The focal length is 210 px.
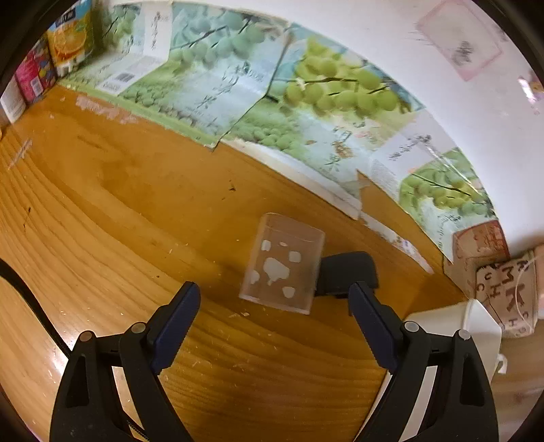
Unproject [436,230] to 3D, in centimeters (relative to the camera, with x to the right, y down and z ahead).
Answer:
(25.6, 0.5, 25.2)

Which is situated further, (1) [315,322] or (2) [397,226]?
(2) [397,226]

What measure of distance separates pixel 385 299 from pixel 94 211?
28.3 cm

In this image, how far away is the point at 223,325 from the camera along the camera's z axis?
0.13 metres

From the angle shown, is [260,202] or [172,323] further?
[260,202]

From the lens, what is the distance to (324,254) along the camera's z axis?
0.18 metres

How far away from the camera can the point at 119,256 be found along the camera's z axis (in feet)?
0.41

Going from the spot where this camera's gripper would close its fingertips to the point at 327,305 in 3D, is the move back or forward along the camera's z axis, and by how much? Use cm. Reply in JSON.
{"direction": "forward", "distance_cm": 3.3}

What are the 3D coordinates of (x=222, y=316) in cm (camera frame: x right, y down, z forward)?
(-3.5, 6.3, 13.6)

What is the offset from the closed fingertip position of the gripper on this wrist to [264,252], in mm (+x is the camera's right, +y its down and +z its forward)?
(-6, -15, 29)

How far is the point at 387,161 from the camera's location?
232mm

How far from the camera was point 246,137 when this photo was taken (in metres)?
0.19

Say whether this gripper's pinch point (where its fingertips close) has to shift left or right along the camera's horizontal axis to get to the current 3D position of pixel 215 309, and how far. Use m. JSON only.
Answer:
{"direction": "left", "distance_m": 0.040}

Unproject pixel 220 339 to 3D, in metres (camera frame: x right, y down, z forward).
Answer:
(-0.037, 0.080, 0.130)

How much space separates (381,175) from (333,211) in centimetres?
10.7

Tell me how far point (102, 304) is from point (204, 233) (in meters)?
0.10

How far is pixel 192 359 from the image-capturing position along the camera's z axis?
0.390 feet

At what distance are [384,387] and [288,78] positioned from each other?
0.35 m

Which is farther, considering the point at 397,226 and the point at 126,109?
the point at 397,226

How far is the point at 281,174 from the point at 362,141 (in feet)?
0.41

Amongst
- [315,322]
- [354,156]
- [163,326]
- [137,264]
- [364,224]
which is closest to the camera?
[163,326]

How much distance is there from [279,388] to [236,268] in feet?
0.34

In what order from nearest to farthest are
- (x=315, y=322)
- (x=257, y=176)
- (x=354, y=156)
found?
(x=315, y=322), (x=257, y=176), (x=354, y=156)

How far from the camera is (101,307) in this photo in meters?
0.11

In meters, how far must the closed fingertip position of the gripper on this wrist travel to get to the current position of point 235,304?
0.04

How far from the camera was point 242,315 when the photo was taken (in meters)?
0.14

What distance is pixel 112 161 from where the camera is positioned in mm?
141
